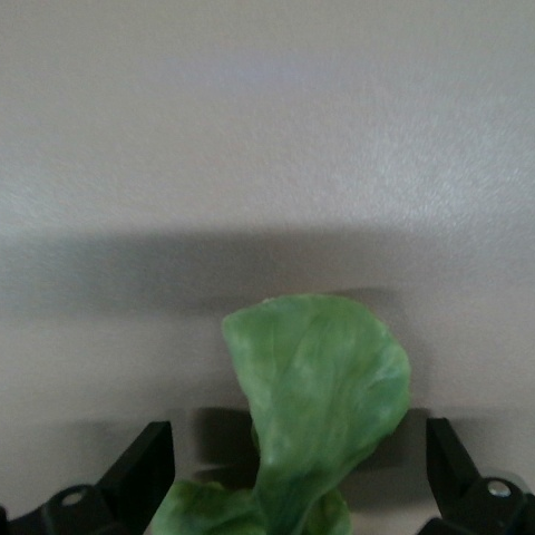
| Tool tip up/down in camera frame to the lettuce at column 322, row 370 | up |
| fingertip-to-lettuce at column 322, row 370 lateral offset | right by 0.009 m |
